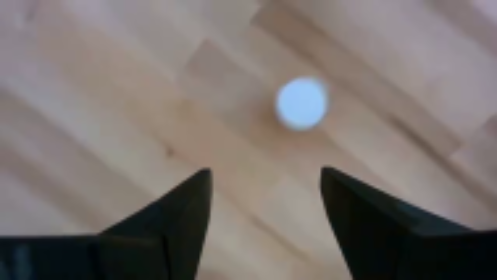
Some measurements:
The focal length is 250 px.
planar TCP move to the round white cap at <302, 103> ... Right: 1.9 cm and up: 2.6 cm
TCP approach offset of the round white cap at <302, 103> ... 3.8 cm
